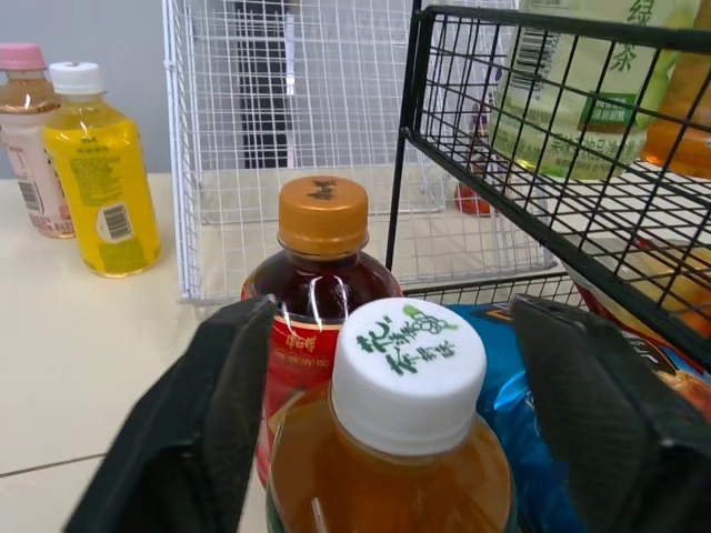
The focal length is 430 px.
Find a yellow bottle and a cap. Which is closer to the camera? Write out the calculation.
Yellow bottle: pixel (92, 141), depth ~ 30.2 cm
Cap: pixel (411, 358), depth ~ 7.9 cm
Depths: 7.9 < 30.2
Closer: cap
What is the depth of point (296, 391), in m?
0.15
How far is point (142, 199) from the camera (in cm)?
34.5
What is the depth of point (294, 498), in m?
0.09
